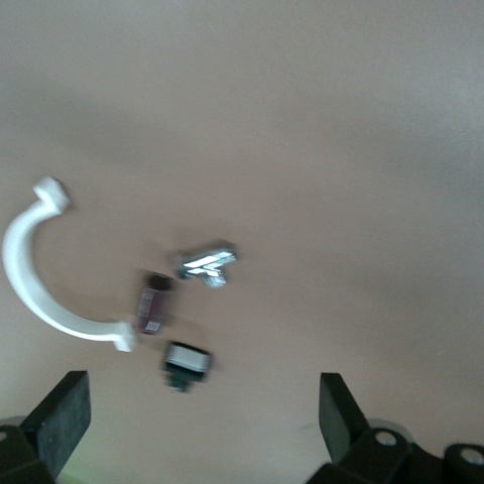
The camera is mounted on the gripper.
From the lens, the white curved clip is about 16.3 in away.
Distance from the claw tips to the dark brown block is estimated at 9.6 in.
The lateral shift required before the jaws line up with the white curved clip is 8.3 in left.
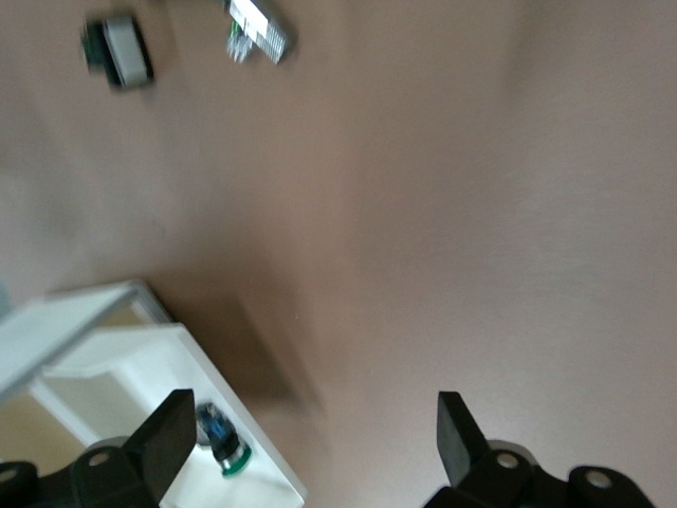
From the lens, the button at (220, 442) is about 16.8 in away.
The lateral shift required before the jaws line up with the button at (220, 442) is 4.6 in left.
